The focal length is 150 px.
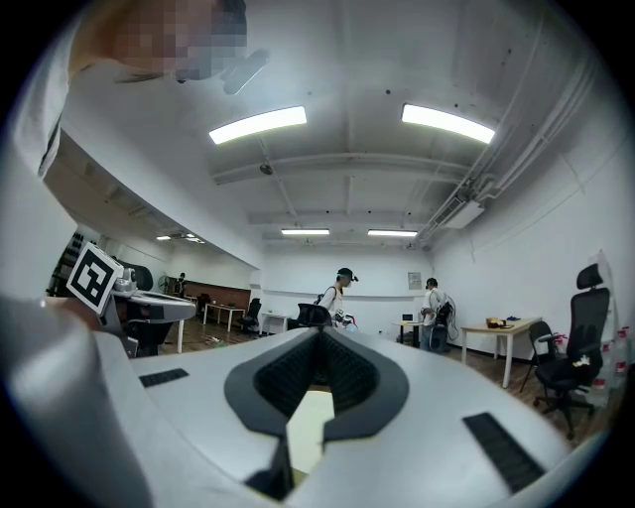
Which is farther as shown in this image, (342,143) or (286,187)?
(286,187)

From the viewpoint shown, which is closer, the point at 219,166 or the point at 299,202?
the point at 219,166

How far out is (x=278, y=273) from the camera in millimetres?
4870

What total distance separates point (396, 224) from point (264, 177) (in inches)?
127.40

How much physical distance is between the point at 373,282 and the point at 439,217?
8.199 ft

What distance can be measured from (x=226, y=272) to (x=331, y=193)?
4.67 meters

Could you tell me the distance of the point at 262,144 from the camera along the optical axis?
1751 mm

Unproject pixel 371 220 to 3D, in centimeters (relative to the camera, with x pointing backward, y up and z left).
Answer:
(-361.9, 85.2, -127.4)

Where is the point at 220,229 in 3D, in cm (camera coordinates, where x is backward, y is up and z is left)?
(-308.0, 57.8, 233.2)

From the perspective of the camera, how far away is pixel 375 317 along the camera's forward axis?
13.246 ft

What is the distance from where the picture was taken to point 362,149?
2.20m

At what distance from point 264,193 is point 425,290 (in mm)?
5231

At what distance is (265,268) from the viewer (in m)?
5.00

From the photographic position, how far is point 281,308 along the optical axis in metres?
4.55

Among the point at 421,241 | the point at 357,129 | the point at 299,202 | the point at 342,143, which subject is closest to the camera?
the point at 357,129

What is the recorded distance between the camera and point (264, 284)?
4840 millimetres

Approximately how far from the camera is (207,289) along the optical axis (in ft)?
16.34

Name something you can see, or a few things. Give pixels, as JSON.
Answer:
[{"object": "folder", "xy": [310, 420]}]
